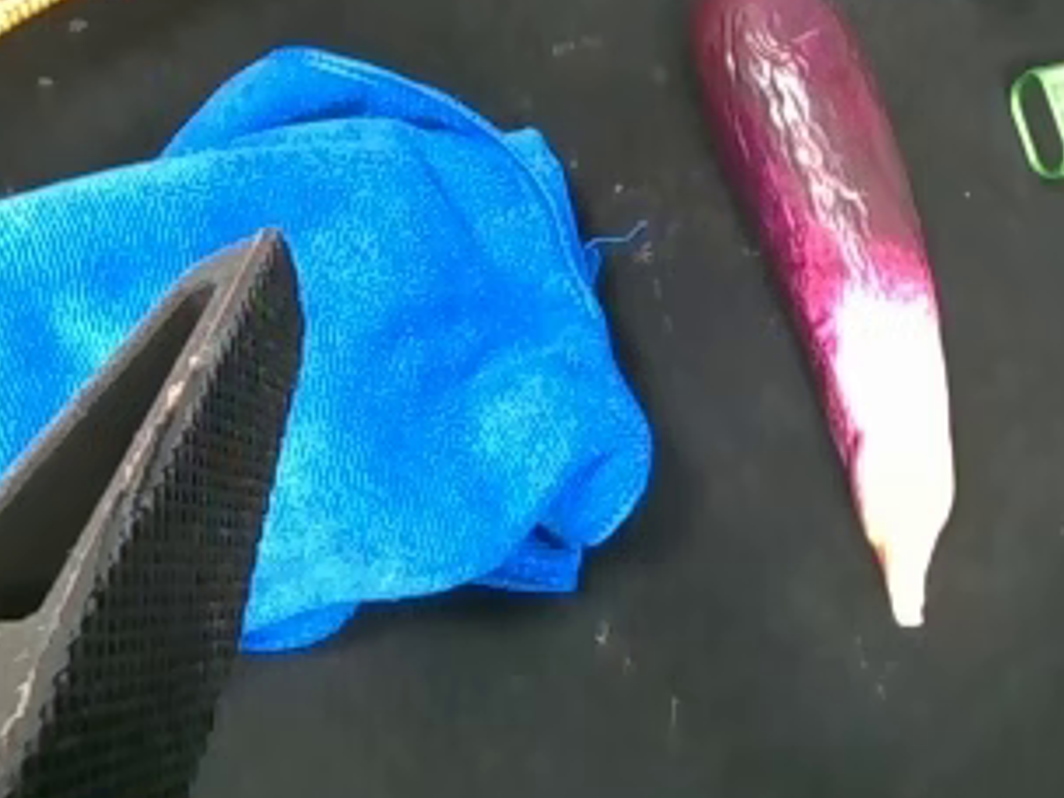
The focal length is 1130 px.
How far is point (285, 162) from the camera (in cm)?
24.5
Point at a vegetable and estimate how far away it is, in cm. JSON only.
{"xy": [813, 169], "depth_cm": 27.9}
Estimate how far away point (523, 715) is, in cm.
26.7
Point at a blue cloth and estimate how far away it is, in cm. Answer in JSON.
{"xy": [463, 449], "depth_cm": 23.7}
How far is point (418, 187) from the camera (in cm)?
26.0
